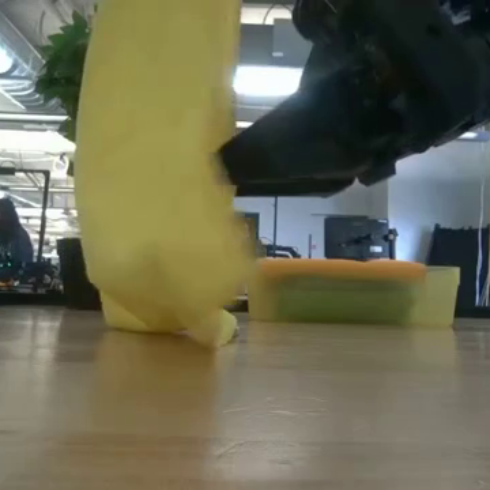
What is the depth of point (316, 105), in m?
0.208
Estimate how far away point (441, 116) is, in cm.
15.2
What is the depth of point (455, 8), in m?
0.253
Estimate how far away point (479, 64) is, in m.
0.219
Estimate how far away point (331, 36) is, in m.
0.247
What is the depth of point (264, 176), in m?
0.210
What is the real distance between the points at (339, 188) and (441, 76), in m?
0.150
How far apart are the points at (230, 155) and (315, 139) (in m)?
0.041
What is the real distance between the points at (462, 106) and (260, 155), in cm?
9.0
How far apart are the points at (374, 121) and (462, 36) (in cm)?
8.1
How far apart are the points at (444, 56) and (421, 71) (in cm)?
1.0
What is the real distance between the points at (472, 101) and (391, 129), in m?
0.065
